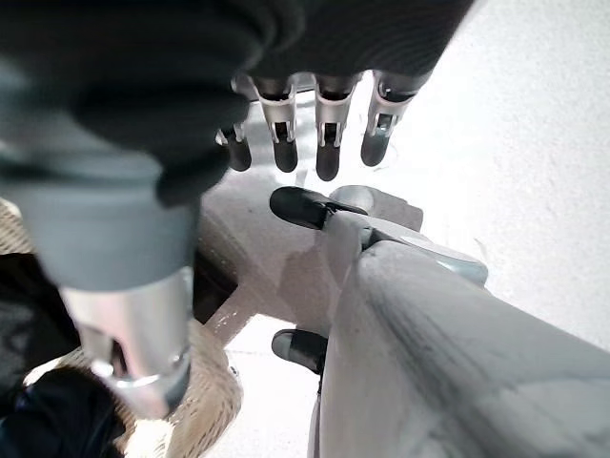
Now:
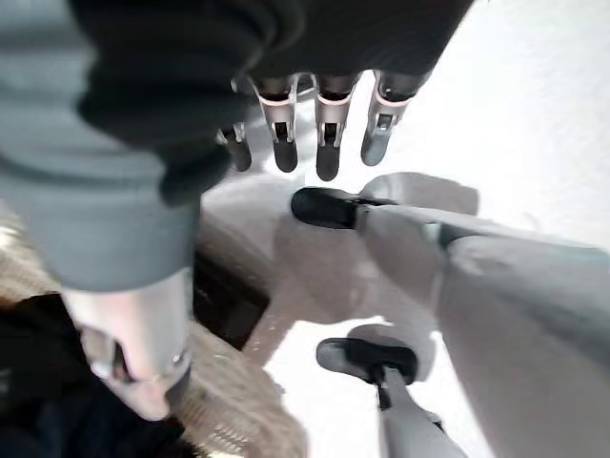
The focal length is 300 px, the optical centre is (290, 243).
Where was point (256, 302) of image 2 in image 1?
[226, 288]
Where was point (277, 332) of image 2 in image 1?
[240, 317]
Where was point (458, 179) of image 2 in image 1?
[422, 200]
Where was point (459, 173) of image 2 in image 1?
[424, 194]
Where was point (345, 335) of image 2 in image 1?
[301, 327]
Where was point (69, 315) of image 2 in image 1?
[45, 263]
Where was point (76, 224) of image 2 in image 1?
on the gripper
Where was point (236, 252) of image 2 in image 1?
[212, 236]
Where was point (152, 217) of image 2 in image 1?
on the gripper
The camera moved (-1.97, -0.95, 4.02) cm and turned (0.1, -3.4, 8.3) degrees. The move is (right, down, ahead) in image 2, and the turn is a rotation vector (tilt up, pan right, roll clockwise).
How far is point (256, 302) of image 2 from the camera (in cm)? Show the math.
Match in image 1: (226, 288)
Lens distortion: small
With the camera's turn undone = (226, 288) rotated by (-0.1, 3.4, -8.3) degrees = (251, 295)
Shift in y = 295 - 302 = -7 px, too small to triangulate
Depth ~ 58.9 cm
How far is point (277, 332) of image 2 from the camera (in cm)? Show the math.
Match in image 1: (240, 317)
Lens distortion: small
With the camera's turn undone = (240, 317) rotated by (-0.1, 3.4, -8.3) degrees = (269, 322)
Shift in y = 322 - 332 = -10 px
Pixels from centre = 322 - 243 = 79 px
Depth = (focal length * move down - pixels from centre * move ahead) / shift = (300 * (-0.95) - 79 * 4.02) / (-10) = (-285 - 317.58) / (-10) = -602.58 / (-10) = 60.3 cm
